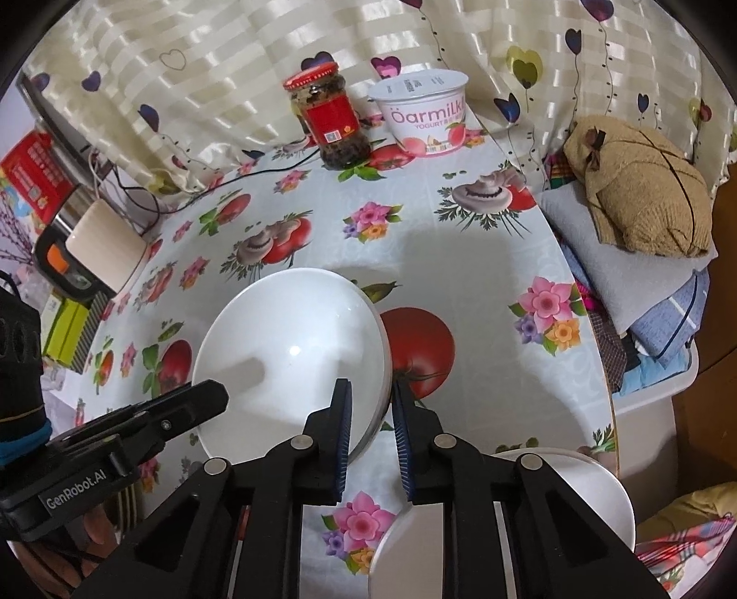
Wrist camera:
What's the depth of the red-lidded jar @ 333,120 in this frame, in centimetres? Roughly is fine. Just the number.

26

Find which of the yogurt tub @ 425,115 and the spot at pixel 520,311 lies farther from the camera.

yogurt tub @ 425,115

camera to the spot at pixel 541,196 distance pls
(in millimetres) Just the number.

403

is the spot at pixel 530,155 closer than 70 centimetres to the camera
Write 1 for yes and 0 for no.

1

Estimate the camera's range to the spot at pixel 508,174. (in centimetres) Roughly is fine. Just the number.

23

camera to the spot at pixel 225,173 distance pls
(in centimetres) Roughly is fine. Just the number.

46

